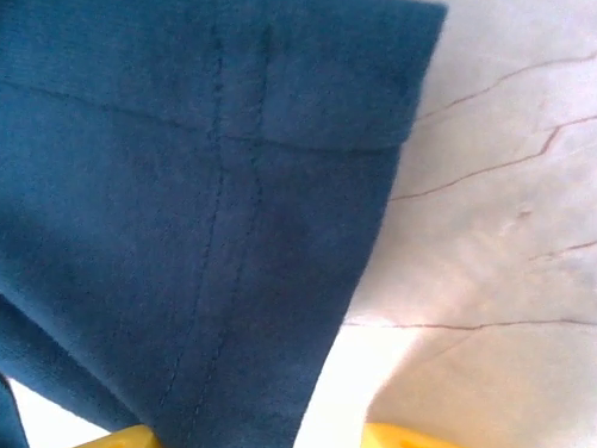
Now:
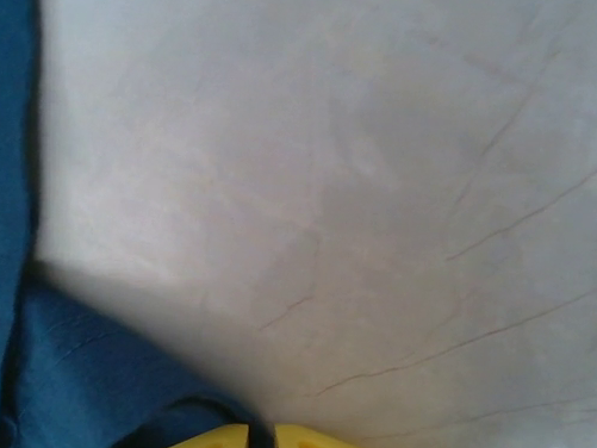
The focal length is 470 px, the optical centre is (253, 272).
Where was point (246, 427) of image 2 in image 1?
on the gripper
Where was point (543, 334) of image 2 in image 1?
out of view
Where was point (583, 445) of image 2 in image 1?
out of view
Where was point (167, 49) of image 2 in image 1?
out of view
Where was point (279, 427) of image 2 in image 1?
on the gripper
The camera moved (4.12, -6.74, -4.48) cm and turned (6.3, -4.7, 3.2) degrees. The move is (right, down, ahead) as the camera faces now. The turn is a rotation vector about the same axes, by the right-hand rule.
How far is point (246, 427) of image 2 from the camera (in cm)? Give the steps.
In image 1: it moves with the camera, so can't triangulate
Depth: about 8.7 cm
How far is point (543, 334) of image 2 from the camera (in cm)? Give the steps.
In image 1: out of view, so can't triangulate
Depth: about 6.8 cm
